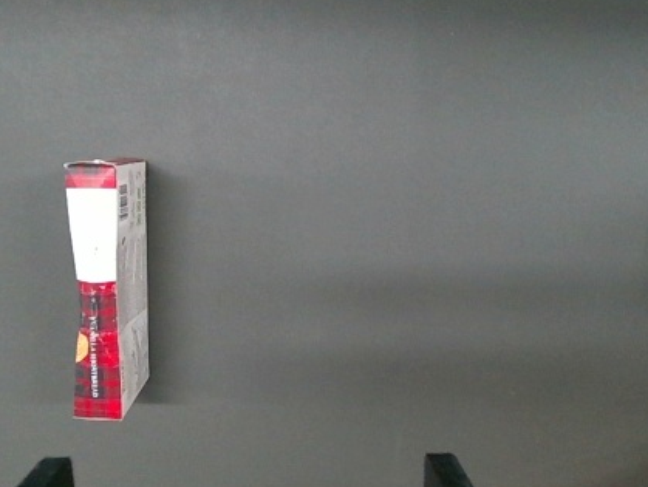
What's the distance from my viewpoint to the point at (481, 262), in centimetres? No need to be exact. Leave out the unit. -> 55
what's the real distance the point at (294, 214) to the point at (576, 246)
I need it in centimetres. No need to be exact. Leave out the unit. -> 26
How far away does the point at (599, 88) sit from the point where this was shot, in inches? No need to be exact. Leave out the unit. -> 21
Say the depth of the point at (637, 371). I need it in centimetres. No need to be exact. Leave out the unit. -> 58
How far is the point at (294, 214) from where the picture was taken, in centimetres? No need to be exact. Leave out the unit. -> 54
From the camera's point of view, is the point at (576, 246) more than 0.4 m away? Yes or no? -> yes
